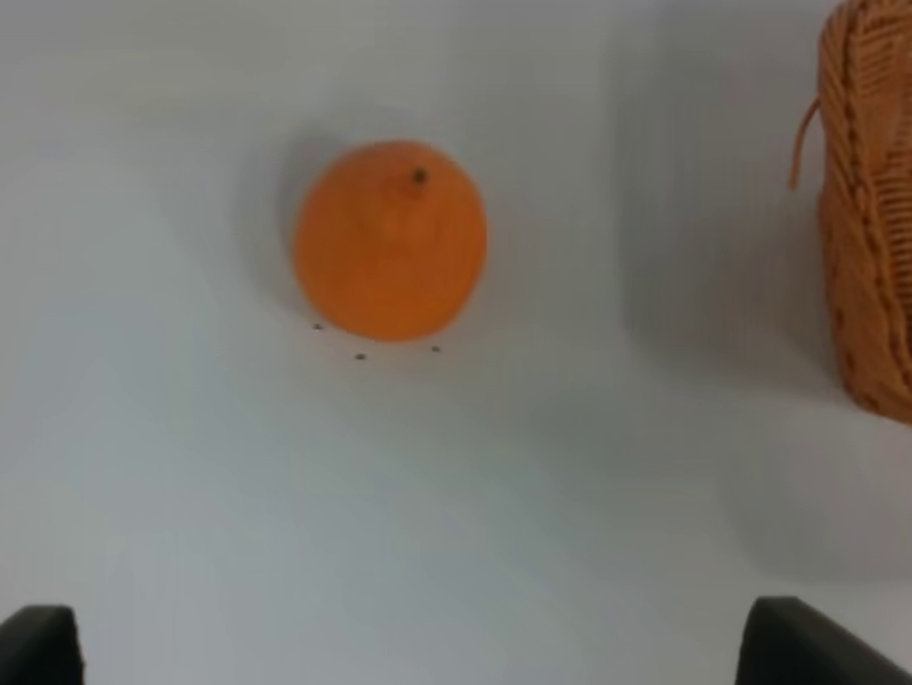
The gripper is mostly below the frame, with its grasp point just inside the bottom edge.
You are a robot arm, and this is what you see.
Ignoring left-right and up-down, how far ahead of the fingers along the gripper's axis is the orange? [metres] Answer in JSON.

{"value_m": 0.308}

